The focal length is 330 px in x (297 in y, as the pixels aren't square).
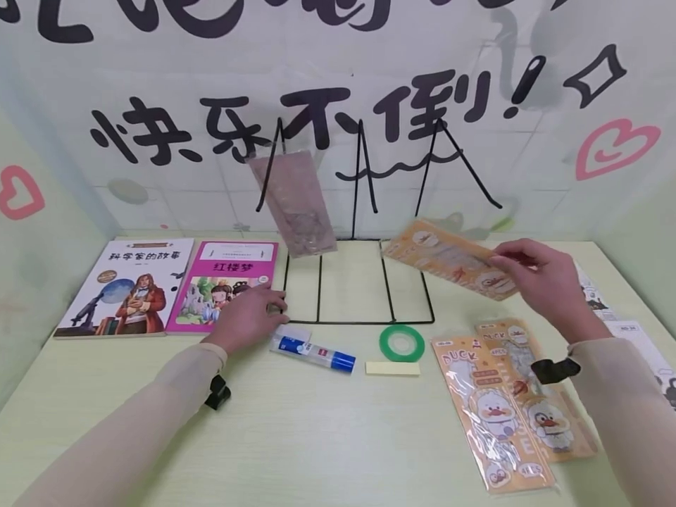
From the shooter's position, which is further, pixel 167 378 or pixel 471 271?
pixel 471 271

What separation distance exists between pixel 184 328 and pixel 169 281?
4.31 inches

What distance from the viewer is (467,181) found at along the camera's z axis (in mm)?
571

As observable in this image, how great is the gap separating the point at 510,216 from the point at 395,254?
0.33 m

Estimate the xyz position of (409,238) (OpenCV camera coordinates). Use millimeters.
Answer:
(90, -22, 414)

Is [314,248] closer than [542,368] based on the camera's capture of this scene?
No

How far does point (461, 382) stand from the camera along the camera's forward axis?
46.7 cm

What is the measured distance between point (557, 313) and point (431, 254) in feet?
0.50

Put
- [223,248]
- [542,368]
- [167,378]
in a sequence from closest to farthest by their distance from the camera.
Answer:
[167,378] → [542,368] → [223,248]

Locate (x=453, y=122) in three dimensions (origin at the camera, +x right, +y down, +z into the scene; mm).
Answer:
(165, -208, 473)

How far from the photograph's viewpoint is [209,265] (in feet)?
1.96

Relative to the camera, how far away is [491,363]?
0.48 m

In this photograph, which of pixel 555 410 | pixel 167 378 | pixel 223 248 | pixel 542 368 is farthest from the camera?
pixel 223 248

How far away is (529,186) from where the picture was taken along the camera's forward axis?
57.4 centimetres

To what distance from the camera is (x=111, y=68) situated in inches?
15.07

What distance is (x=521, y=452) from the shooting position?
15.89 inches

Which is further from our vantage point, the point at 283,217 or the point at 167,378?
the point at 283,217

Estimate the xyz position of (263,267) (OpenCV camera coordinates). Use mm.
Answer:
(-137, 28, 601)

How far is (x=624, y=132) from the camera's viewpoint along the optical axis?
494mm

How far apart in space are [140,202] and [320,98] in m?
0.39

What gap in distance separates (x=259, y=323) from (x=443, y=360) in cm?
27.8

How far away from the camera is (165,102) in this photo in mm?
423

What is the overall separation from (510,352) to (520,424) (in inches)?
4.36
